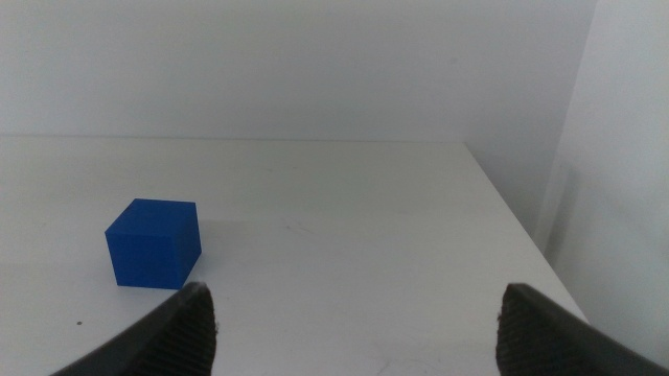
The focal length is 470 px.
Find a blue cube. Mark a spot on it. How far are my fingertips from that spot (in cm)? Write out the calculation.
Where the fingertips would meet: at (356, 317), depth ~ 11.9 cm
Blue cube: at (152, 234), depth ~ 34.9 cm
Ahead = object depth - fingertip depth = 34.9 - 11.9 = 23.0 cm
Right of the fingertips ~ -13.7 cm
Down from the fingertips ~ 0.0 cm
Straight-line distance = sqrt(ahead**2 + right**2 + down**2) = sqrt(23.0**2 + (-13.7)**2 + 0.0**2) = 26.8 cm
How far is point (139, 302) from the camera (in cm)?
35.5
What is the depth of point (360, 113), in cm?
63.3
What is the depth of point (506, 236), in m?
0.448
